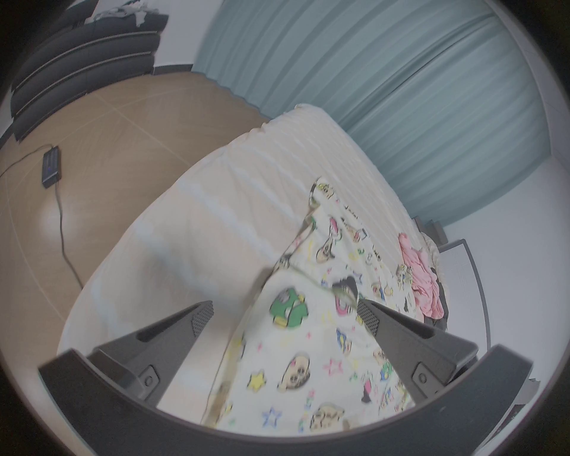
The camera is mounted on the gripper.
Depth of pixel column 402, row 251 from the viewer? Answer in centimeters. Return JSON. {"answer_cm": 51.1}
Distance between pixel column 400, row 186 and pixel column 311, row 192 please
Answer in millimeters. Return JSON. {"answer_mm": 1531}
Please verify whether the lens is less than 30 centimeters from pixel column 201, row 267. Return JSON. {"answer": true}
